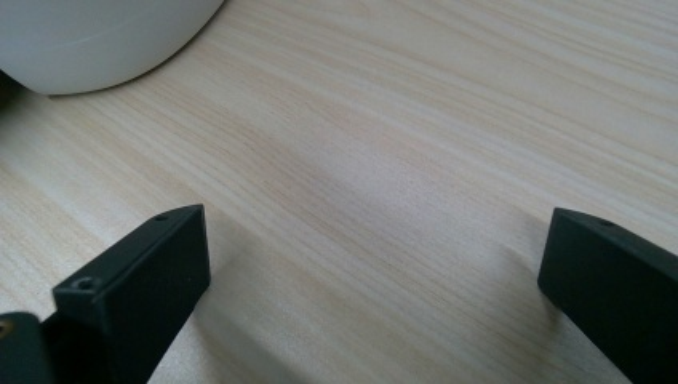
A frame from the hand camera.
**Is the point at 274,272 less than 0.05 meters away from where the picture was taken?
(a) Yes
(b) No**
b

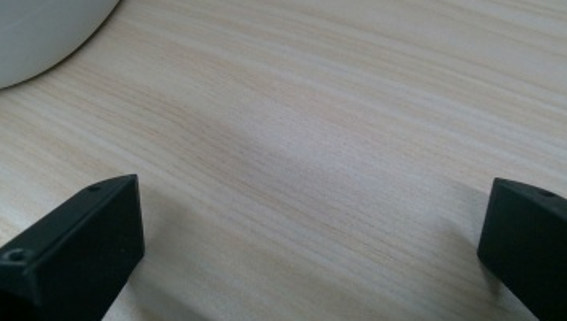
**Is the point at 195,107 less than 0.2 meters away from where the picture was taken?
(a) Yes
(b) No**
a

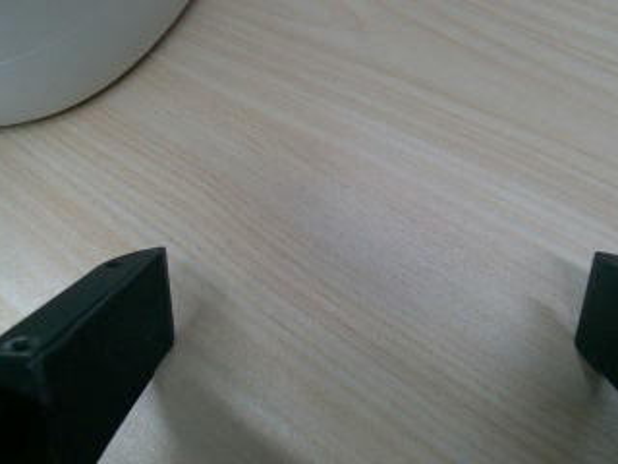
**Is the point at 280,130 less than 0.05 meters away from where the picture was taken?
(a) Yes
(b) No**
b

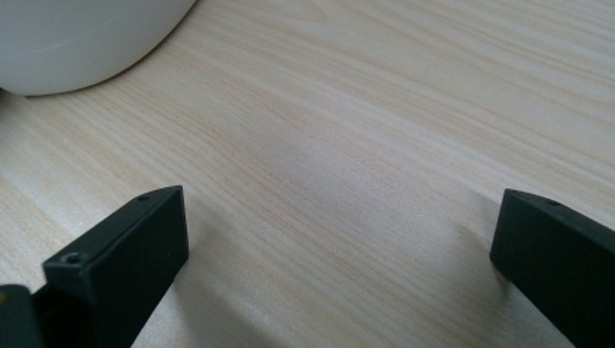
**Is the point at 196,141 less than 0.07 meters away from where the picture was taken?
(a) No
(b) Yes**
a

